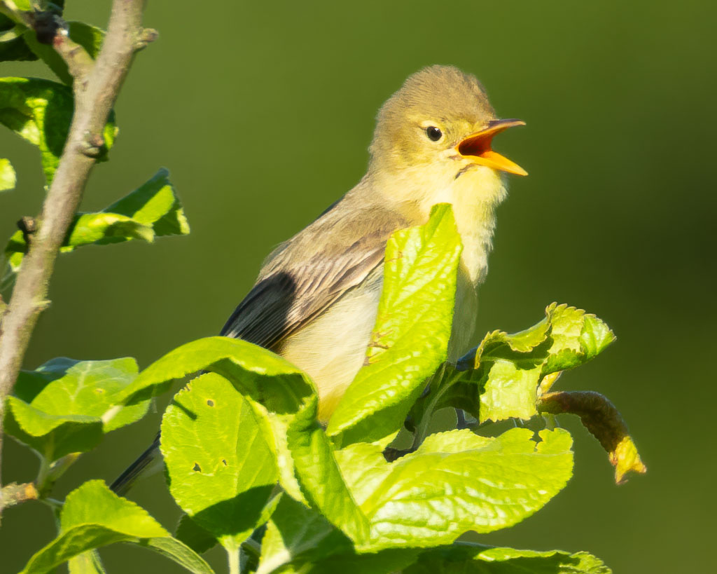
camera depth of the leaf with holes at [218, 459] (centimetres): 31.9
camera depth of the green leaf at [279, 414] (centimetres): 30.3
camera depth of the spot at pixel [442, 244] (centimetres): 32.7
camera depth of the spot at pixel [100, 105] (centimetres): 31.1
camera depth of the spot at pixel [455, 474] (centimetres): 31.4
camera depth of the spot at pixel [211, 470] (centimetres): 31.9
